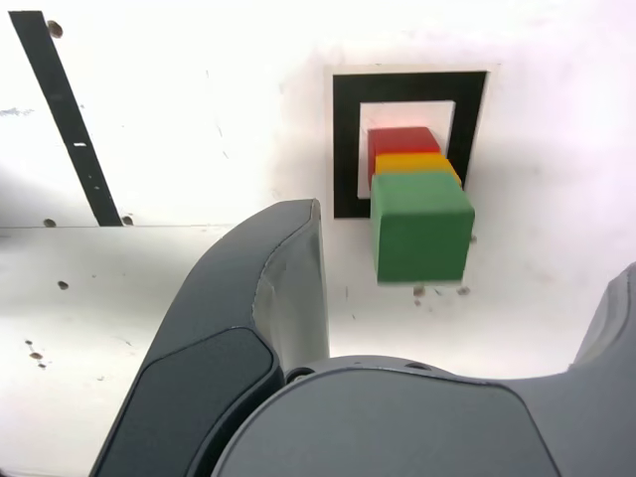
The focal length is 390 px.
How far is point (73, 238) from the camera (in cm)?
31.7
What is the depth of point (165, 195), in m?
0.294
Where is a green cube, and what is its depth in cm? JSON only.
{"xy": [426, 229], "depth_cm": 18.1}
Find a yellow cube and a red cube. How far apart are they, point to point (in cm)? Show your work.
Yellow cube: pixel (411, 162), depth ≈ 21.9 cm
Red cube: pixel (401, 141), depth ≈ 24.4 cm
Offset across the image ≈ 1.8 cm
Depth offset = 24.4 - 21.9 = 2.5 cm
Distance = √(offset across the image² + depth offset²) = √(1.8² + 2.5²) = 3.1 cm
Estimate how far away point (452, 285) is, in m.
0.339
